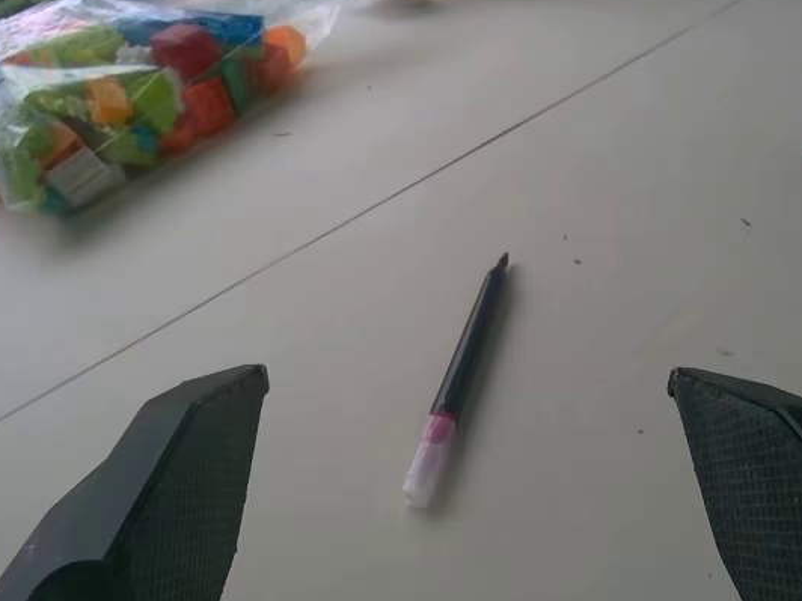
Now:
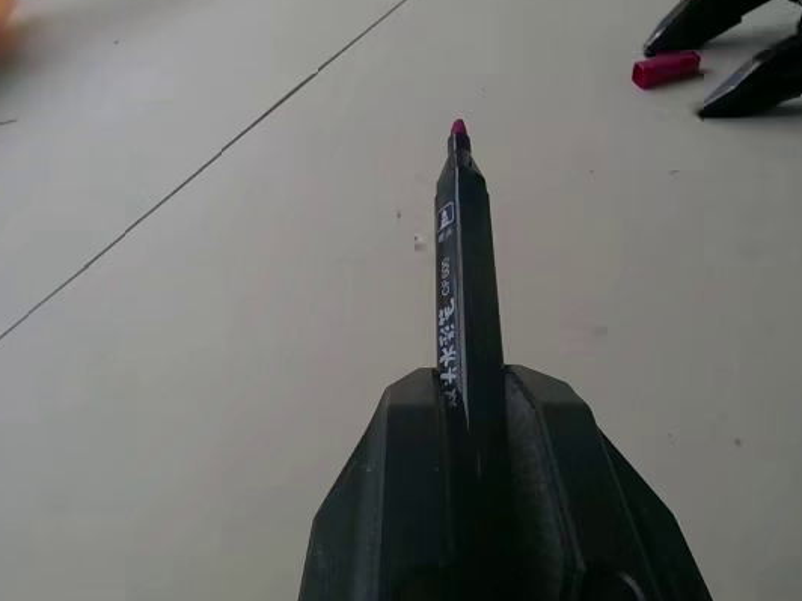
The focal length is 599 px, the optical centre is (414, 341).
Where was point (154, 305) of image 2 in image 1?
[365, 269]
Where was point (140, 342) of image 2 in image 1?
[350, 292]
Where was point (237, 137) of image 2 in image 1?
[451, 163]
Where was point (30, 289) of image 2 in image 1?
[280, 246]
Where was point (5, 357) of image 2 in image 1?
[255, 286]
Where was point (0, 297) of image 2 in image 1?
[259, 247]
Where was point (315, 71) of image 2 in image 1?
[524, 122]
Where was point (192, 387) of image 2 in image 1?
[381, 327]
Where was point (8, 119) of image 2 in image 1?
[285, 132]
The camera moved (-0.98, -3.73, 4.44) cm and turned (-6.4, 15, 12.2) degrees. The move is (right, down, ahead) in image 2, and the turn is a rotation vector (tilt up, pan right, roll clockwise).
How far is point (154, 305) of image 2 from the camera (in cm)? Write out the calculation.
Match in image 1: (365, 269)
Lens distortion: small
Without the rotation = (365, 269) rotated by (6.4, -15, -12.2) degrees = (175, 224)
Shift in y = 224 − 305 = -81 px
Pixels from centre = 224 − 341 = -117 px
Depth = (focal length × move down − pixels from centre × move ahead) ÷ shift = (599 × (-3.73) − (-117) × 4.44) ÷ (-81) = (-2234.27 − (-519.48)) ÷ (-81) = -1714.79 ÷ (-81) = 21.2 cm
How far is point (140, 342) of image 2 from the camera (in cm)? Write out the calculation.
Match in image 1: (350, 292)
Lens distortion: small
Without the rotation = (350, 292) rotated by (6.4, -15, -12.2) degrees = (164, 252)
Shift in y = 252 − 342 = -90 px
Pixels from centre = 252 − 341 = -89 px
Depth = (focal length × move down − pixels from centre × move ahead) ÷ shift = (599 × (-3.73) − (-89) × 4.44) ÷ (-90) = (-2234.27 − (-395.16)) ÷ (-90) = -1839.11 ÷ (-90) = 20.4 cm
